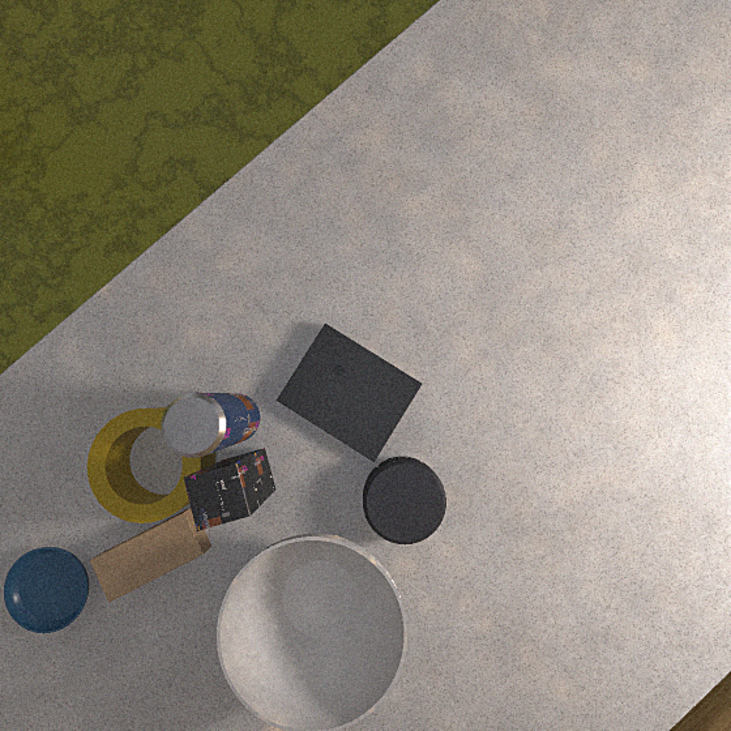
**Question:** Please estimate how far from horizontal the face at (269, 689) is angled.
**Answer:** approx. 69°

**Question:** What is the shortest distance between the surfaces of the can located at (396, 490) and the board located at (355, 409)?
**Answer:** approx. 0.006 m

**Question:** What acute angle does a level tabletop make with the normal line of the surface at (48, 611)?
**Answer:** approx. 90°

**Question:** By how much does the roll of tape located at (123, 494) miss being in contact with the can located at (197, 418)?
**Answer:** approx. 0.007 m

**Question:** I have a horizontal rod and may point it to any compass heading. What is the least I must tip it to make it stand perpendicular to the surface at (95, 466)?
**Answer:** approx. 90°

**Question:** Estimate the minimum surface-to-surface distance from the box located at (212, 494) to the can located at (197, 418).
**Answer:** approx. 0.013 m

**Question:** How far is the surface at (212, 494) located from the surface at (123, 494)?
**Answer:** approx. 0.136 m

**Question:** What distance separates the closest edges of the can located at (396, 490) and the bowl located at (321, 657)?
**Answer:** approx. 0.023 m

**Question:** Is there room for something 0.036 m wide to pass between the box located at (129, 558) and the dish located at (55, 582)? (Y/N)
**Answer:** N

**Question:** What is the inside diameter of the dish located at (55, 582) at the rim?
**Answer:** approx. 0.082 m

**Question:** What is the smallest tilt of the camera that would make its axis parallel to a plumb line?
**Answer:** approx. 4°

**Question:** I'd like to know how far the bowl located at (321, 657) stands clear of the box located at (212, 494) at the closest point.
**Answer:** approx. 0.037 m

